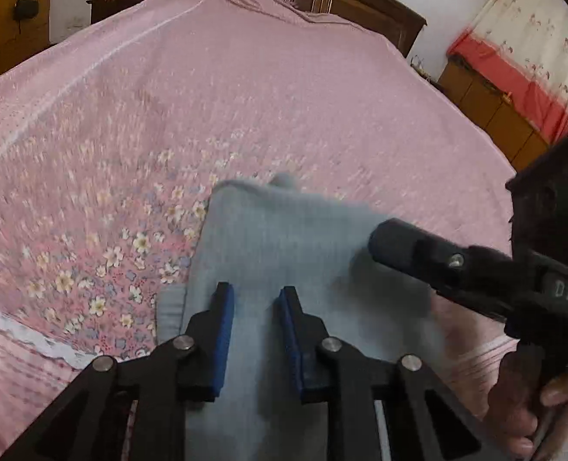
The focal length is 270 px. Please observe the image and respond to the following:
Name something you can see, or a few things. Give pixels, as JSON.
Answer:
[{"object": "grey pants", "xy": [287, 233]}, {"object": "pink floral bed", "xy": [92, 125]}]

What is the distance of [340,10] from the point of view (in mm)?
1487

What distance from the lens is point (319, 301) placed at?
156 millimetres

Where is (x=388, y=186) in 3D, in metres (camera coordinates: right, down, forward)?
(0.115, -0.047, 0.274)

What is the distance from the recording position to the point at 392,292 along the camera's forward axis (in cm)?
17.0

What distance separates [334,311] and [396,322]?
0.05m

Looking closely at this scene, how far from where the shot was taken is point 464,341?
0.15 metres

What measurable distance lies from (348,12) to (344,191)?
2.12 m

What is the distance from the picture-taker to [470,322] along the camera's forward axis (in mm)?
154

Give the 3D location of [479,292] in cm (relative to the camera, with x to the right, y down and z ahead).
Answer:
(10.2, 3.2, 10.8)

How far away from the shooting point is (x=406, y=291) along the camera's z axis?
17.1cm

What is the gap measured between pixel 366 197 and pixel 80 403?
0.26 meters

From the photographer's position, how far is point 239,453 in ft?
0.30

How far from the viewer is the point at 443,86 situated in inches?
78.47
